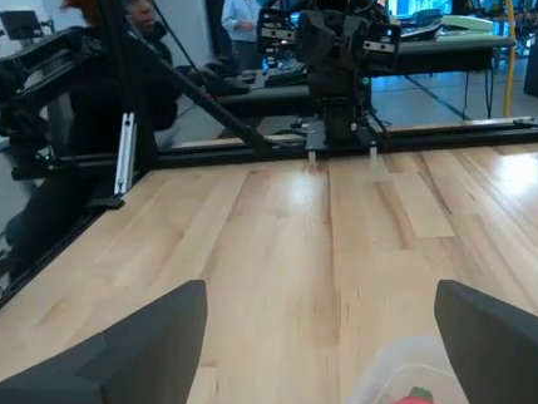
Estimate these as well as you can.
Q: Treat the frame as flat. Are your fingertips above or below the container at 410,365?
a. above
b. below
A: a. above
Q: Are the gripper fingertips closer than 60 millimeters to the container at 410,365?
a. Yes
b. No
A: b. No
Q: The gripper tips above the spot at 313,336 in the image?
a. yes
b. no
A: a. yes
